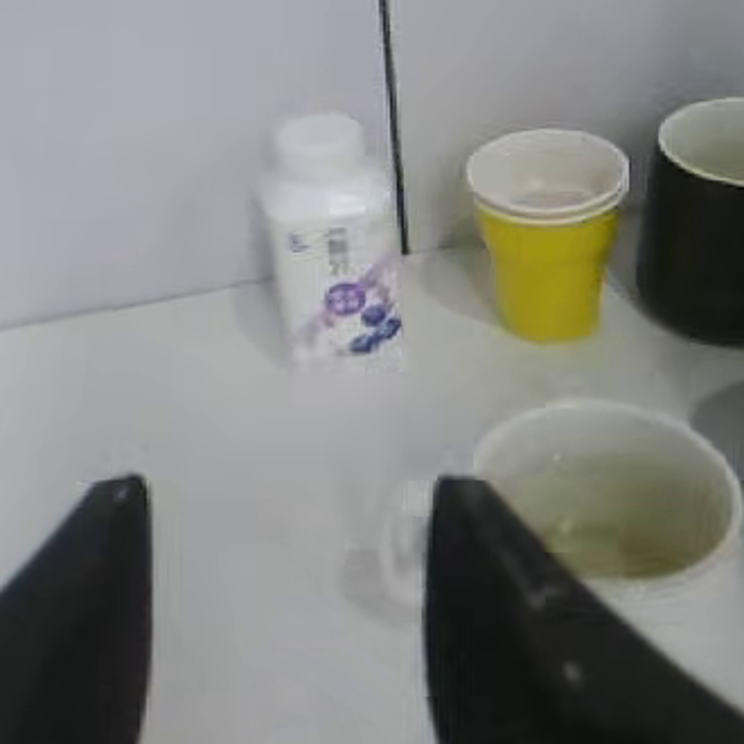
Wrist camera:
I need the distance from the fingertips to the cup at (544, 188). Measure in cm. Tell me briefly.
Close to 43.9 cm.

